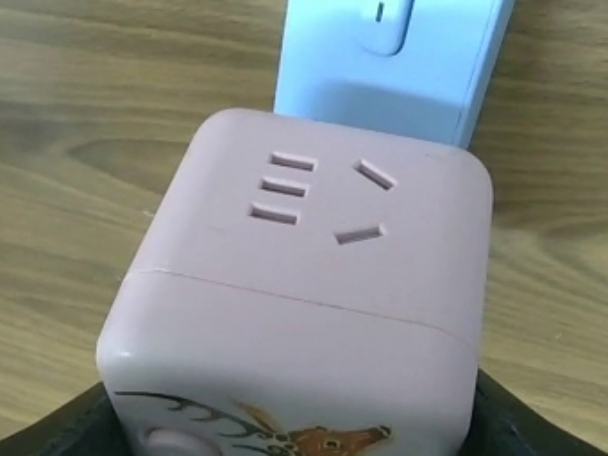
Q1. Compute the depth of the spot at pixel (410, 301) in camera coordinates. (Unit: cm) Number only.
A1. 10.5

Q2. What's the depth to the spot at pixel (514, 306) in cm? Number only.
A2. 19.5

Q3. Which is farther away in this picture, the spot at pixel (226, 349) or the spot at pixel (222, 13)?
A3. spot at pixel (222, 13)

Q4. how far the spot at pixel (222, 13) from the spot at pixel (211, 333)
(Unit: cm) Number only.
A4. 11.6

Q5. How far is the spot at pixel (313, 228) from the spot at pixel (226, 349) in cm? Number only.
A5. 2.6

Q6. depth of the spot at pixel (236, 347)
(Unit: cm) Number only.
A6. 9.9

